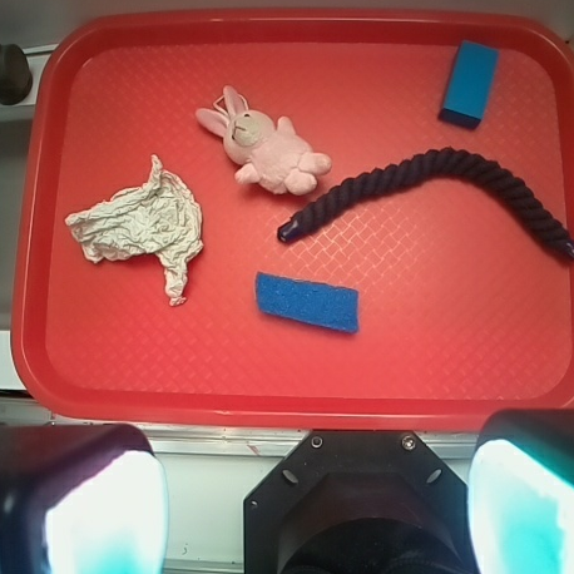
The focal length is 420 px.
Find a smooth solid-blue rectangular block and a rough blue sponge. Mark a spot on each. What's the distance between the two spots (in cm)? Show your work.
Smooth solid-blue rectangular block: pixel (469, 83), depth ≈ 29.3 cm
Rough blue sponge: pixel (307, 302), depth ≈ 27.0 cm
Offset across the image ≈ 19.9 cm
Depth offset = 29.3 − 27.0 = 2.3 cm
Distance = √(offset across the image² + depth offset²) = √(19.9² + 2.3²) = 20.0 cm
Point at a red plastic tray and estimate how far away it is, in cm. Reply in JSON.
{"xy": [300, 384], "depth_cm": 27.8}
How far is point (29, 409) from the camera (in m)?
0.283
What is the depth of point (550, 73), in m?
0.302
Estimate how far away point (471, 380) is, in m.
0.276
